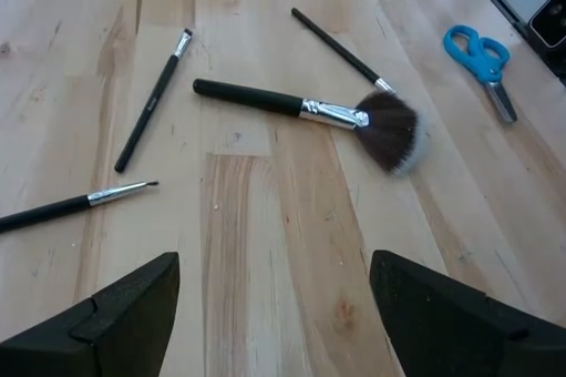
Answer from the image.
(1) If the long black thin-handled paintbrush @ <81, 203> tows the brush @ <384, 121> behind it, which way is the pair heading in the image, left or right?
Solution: Left
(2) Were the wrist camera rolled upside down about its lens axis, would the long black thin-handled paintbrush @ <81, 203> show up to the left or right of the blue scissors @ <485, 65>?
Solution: Right
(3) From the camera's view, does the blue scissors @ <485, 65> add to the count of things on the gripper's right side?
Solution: Yes
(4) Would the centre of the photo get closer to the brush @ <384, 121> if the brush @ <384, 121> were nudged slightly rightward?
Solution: No
